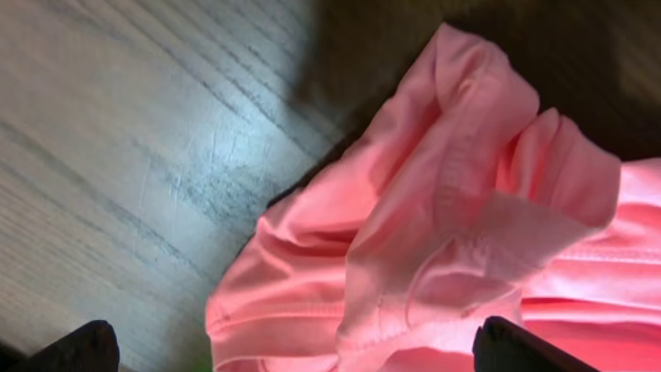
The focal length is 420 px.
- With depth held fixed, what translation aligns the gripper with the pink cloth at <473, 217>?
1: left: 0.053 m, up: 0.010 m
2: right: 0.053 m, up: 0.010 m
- 2
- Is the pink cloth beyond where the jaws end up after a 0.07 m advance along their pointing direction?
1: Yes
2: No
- 2
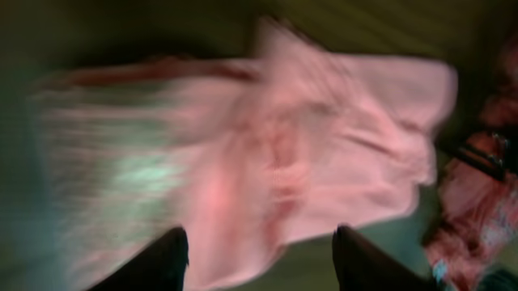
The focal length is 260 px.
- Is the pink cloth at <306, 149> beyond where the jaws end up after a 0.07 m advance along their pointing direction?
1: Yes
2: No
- 1
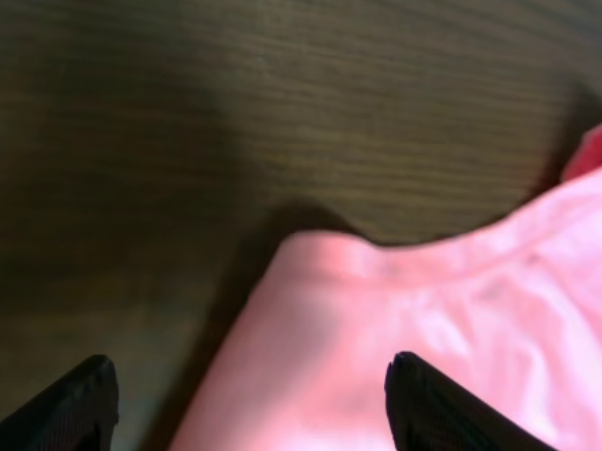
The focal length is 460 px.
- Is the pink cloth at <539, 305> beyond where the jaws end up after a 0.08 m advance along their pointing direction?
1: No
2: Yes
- 2
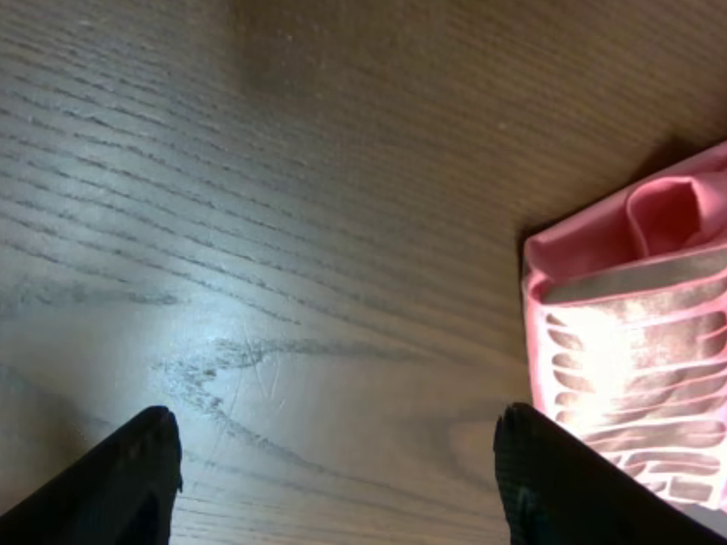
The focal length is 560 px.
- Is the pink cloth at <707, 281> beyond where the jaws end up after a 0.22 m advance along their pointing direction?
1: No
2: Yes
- 1
